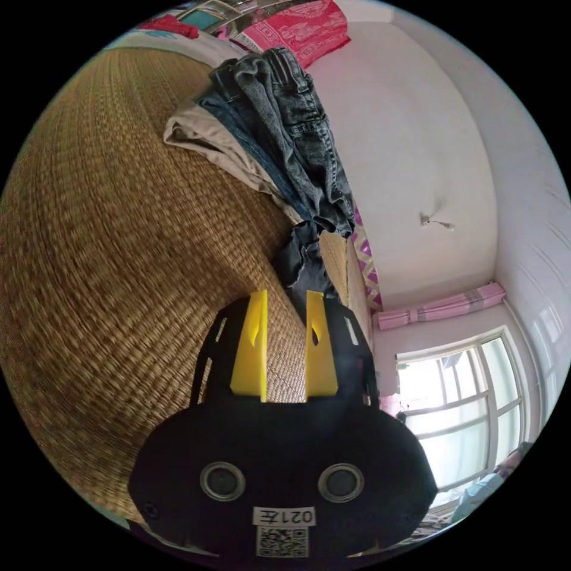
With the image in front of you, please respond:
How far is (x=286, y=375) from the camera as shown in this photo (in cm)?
30.5

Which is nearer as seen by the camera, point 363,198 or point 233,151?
point 233,151

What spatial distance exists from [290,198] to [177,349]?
409mm

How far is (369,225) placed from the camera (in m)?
2.558

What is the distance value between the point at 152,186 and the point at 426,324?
3983mm

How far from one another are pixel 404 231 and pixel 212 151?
10.380 ft

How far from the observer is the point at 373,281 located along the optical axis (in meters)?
3.148

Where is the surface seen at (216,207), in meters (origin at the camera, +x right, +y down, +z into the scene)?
(-0.115, -0.135, 0.241)

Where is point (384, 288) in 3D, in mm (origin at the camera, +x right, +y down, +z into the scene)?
(2013, -47, 3154)

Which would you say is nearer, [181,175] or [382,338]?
[181,175]

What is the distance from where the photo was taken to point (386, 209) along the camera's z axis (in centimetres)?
229.7

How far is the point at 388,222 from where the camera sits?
2.413 meters

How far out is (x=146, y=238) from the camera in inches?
5.51

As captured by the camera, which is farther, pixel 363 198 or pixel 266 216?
pixel 363 198

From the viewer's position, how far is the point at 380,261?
9.392 feet

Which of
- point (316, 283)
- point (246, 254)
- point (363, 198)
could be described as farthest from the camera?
point (363, 198)

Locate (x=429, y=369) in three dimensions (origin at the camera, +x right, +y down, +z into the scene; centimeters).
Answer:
(262.7, 144.9, 222.8)

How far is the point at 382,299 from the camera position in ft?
10.836

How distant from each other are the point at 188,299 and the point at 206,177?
20.9 cm

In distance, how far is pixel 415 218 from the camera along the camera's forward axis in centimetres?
219.0

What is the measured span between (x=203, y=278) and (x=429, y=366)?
371.6cm

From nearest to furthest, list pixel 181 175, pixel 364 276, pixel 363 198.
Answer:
pixel 181 175, pixel 363 198, pixel 364 276

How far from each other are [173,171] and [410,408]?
3.554 metres
